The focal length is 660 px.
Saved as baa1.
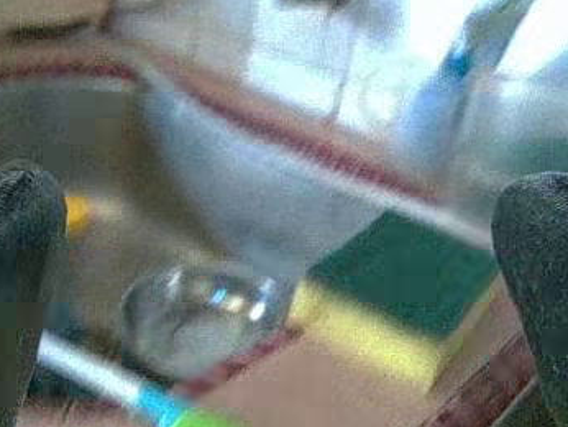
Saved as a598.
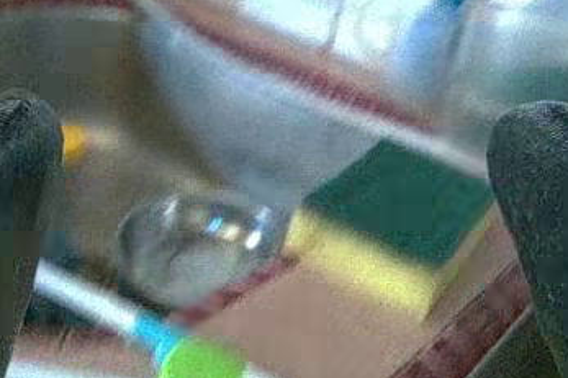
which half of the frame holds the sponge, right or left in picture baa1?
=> Right.
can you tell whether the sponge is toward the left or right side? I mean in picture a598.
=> Right.
